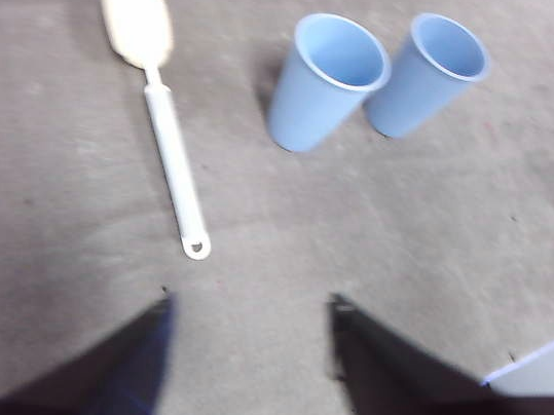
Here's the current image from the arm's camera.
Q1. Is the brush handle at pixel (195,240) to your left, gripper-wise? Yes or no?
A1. yes

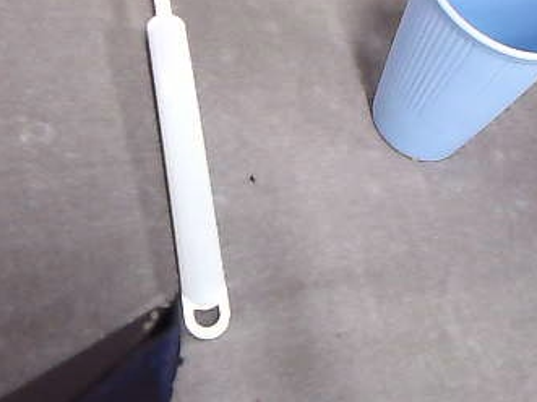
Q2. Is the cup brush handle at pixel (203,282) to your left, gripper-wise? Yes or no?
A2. yes

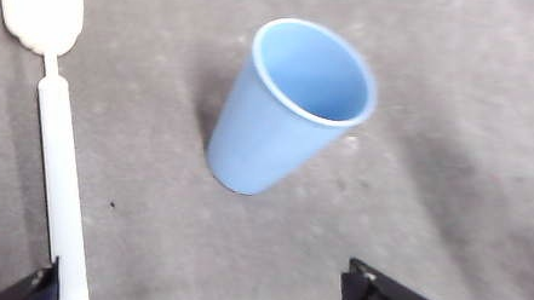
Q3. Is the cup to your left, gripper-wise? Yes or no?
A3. no

